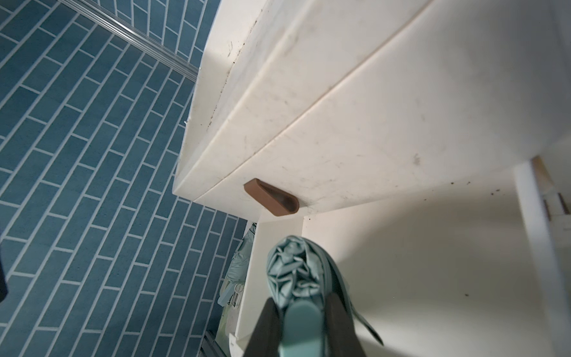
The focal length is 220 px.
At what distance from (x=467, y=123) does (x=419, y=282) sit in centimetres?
13.3

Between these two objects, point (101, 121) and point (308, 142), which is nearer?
point (308, 142)

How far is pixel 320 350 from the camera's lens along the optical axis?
64 mm

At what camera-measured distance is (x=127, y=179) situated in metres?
0.640

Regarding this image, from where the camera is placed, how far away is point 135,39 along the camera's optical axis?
2.295 ft

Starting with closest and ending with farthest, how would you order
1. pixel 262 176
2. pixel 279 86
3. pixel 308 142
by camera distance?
pixel 279 86 < pixel 308 142 < pixel 262 176

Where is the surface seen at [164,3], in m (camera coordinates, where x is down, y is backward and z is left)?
(-0.435, -0.600, 0.321)

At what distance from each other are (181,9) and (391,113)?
738 mm

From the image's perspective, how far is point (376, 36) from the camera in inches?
2.07

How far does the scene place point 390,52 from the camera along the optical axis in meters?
0.054

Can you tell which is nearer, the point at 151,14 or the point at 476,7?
the point at 476,7

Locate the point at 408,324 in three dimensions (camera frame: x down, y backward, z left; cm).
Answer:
(10.0, -15.4, -9.1)

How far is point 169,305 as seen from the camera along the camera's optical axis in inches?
25.17

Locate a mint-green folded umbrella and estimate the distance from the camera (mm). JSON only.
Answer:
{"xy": [296, 264], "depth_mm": 88}

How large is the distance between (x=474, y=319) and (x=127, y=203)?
74.9 cm

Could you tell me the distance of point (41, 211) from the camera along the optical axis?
1.772 ft

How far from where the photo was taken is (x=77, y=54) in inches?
24.77

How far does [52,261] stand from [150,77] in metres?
0.526
